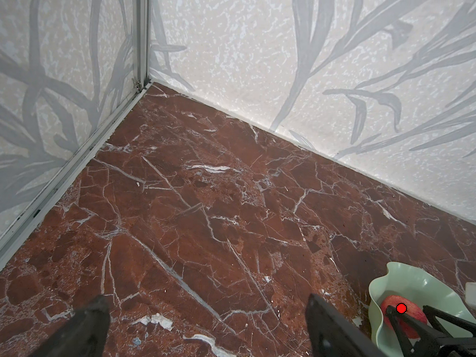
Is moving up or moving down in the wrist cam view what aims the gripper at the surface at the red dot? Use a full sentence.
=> In the camera picture, the vertical way to aim at the surface at the red dot is down.
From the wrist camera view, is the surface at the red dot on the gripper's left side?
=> no
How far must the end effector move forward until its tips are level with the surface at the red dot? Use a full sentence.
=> In the pointing direction, the distance still to close between the jaws and the surface at the red dot is 16 cm.
